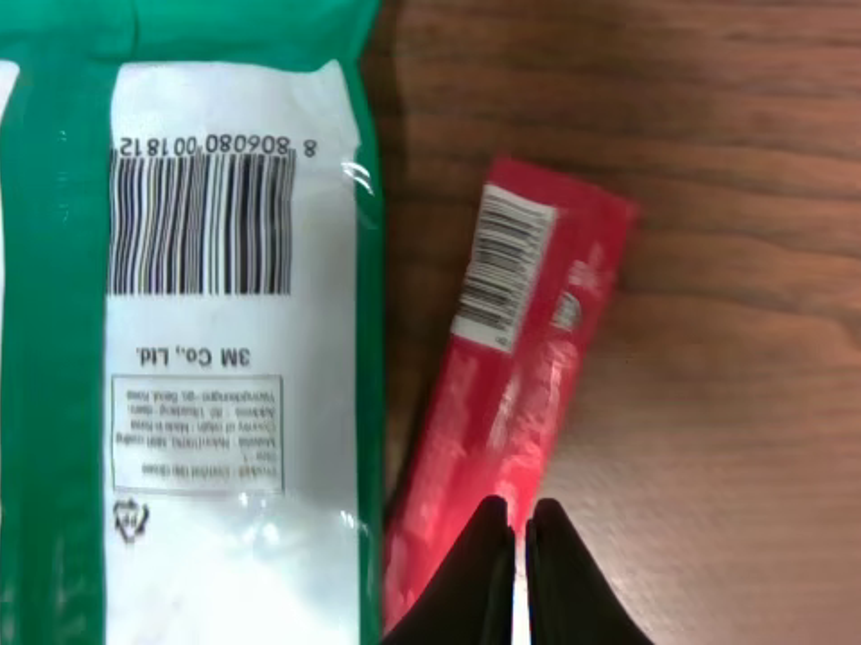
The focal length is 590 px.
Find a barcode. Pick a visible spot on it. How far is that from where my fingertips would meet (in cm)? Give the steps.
Where the fingertips would meet: at (509, 529), depth ≈ 9.5 cm
Barcode: at (201, 205), depth ≈ 11.3 cm
Ahead = object depth − fingertip depth = 11.3 − 9.5 = 1.8 cm
Right of the fingertips ≈ -6.0 cm
Down from the fingertips ≈ -5.7 cm
Total distance = √(ahead² + right² + down²) = √(1.8² + (-6.0)² + (-5.7)²) = 8.5 cm
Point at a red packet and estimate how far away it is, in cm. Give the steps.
Location: (553, 226)
Edges: (436, 388), (557, 428)
Size in the image = √((557 − 436)² + (428 − 388)²) = 127 px
Physical size ≈ 2.8 cm
Distance = focal length × physical size ÷ size in the image = 590 × 2.8 ÷ 127 = 13.0 cm
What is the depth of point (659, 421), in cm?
13.6
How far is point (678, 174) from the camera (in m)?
0.135
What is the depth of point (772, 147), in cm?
13.5
